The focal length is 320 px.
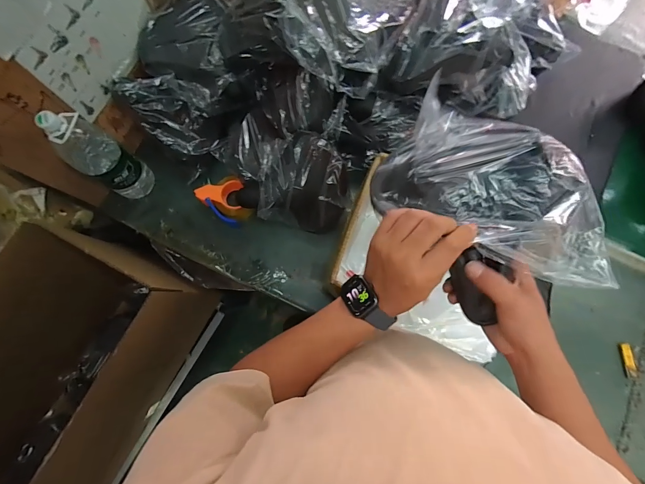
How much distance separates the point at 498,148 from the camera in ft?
1.282

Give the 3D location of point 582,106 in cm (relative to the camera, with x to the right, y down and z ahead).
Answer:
(75.5, -39.7, 95.2)

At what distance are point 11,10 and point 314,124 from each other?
0.544m

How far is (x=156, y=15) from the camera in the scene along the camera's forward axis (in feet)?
2.278

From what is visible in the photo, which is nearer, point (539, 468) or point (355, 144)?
point (539, 468)

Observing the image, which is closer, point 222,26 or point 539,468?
point 539,468

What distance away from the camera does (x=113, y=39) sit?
0.647m

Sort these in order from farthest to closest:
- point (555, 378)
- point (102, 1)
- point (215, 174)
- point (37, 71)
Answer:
point (215, 174)
point (102, 1)
point (37, 71)
point (555, 378)

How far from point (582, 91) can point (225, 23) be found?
39.08 inches

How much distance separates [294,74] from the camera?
73.4cm

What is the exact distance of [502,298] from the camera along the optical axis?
0.378 metres

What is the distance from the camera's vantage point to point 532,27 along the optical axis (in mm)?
858

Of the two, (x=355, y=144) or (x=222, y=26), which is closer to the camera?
(x=222, y=26)

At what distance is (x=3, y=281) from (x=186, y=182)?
431 mm

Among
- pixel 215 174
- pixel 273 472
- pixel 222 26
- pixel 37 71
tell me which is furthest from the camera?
pixel 215 174

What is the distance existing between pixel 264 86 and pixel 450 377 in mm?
777

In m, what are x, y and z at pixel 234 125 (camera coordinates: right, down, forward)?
(-0.228, -0.302, 0.812)

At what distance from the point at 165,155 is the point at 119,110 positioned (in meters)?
0.139

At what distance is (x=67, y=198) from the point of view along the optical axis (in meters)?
0.734

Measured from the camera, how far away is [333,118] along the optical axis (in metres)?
0.781

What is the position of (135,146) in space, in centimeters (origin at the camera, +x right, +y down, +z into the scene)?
(-48.8, -25.1, 81.2)

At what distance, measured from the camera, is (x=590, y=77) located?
0.929 meters

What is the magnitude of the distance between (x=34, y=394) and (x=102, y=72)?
0.863 meters
